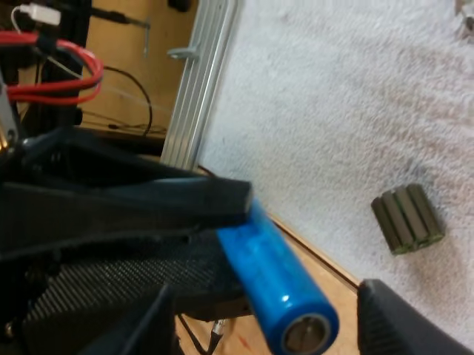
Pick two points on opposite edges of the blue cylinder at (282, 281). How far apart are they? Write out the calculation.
Actual size ≈ 1.7 cm
Edges: (250, 304), (303, 267)
Apparent size = √((303 - 250)² + (304 - 267)²) = 65 px
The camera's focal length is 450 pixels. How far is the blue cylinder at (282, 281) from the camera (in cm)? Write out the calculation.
Depth = focal length × actual size / apparent size = 450 × 1.7 / 65 = 11.8 cm
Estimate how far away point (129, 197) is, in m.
0.136
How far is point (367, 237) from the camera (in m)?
0.389
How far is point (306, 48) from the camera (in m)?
0.466
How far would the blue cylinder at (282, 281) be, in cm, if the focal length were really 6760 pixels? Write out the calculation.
Depth = focal length × actual size / apparent size = 6760 × 1.7 / 65 = 176.8 cm
